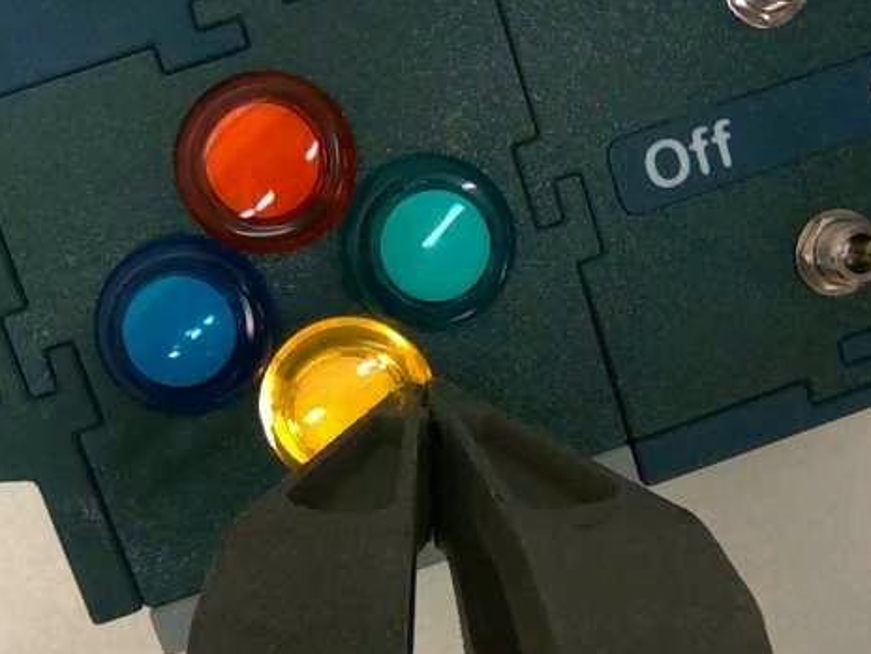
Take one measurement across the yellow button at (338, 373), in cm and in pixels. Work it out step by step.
Real span ≈ 3.1 cm
Edges: (263, 423), (401, 332)
Span in pixels = √((401 − 263)² + (423 − 332)²) = 165 px
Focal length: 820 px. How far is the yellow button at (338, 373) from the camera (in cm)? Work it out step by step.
Distance from the camera = focal length × real span ÷ span in pixels = 820 × 3.1 ÷ 165 = 15.4 cm
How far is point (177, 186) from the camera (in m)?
0.147
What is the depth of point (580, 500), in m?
0.091
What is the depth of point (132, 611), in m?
0.156
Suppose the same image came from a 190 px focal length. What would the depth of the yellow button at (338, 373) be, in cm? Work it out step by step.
Distance from the camera = focal length × real span ÷ span in pixels = 190 × 3.1 ÷ 165 = 3.6 cm
